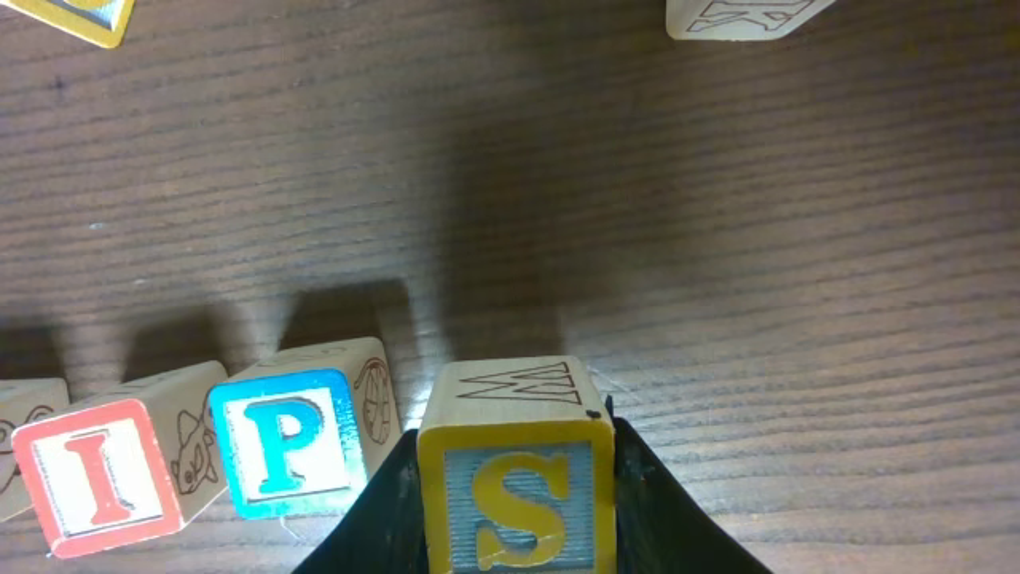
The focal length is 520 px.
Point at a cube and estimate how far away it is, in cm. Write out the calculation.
Position in the image: (306, 408)
Edge pixels: (221, 449), (396, 414)
Size in pixels = sqrt((396 - 221)**2 + (449 - 414)**2) = 178 px
Physical size ~ 3.9 cm
Distance = focal length * physical size / size in pixels = 520 * 3.9 / 178 = 11.4 cm
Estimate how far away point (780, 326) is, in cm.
13.1
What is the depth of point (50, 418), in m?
0.107
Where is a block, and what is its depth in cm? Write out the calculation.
Position in the image: (515, 432)
Edge pixels: (420, 468), (613, 464)
Size in pixels = sqrt((613 - 420)**2 + (468 - 464)**2) = 193 px
Physical size ~ 2.9 cm
Distance = focal length * physical size / size in pixels = 520 * 2.9 / 193 = 7.8 cm
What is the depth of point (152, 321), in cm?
13.5
